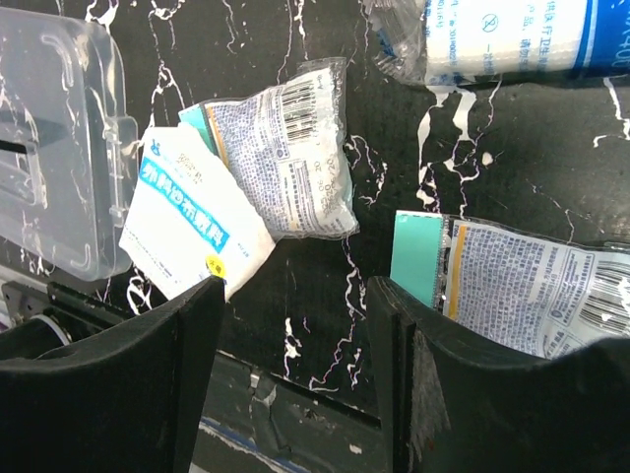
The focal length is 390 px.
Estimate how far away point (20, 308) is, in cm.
38.5
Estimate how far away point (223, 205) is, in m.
0.19
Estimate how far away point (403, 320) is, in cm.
9.6
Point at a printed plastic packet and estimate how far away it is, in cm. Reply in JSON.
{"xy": [193, 227], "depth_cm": 20.5}
